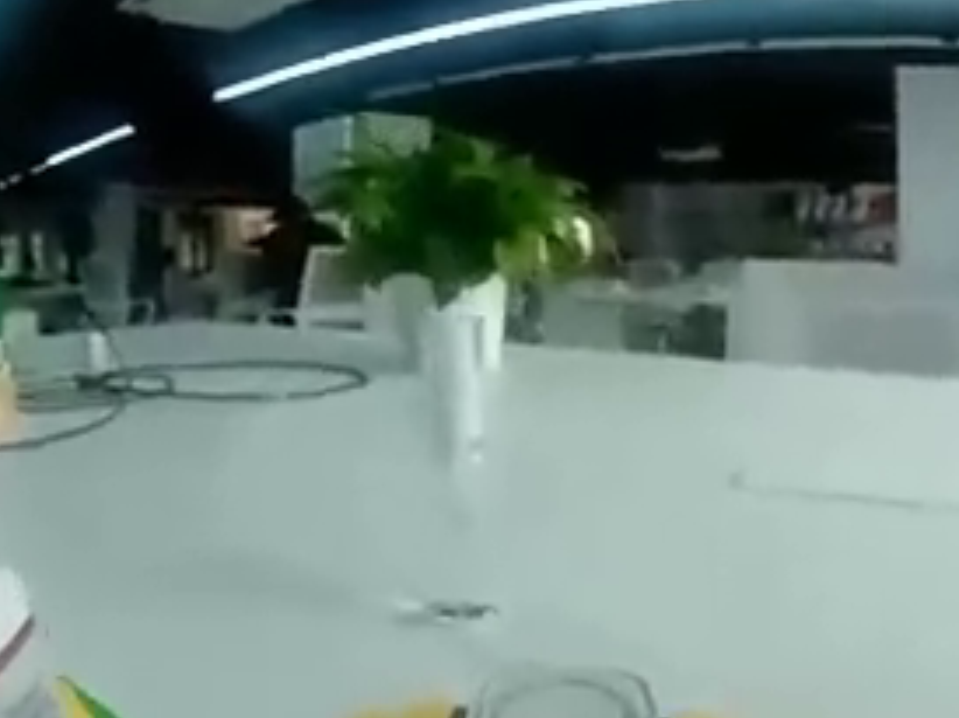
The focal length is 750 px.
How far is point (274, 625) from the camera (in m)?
0.274
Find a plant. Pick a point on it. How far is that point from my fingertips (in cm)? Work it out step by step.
Where the fingertips would meet: at (641, 666), depth ≈ 12.8 cm
Plant: at (460, 208), depth ≈ 84.3 cm
Ahead = object depth - fingertip depth = 84.3 - 12.8 = 71.5 cm
Right of the fingertips ≈ -14.9 cm
Down from the fingertips ≈ -23.5 cm
Straight-line distance = √(ahead² + right² + down²) = √(71.5² + (-14.9)² + (-23.5)²) = 76.7 cm
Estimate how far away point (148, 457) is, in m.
0.514
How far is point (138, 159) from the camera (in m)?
4.460
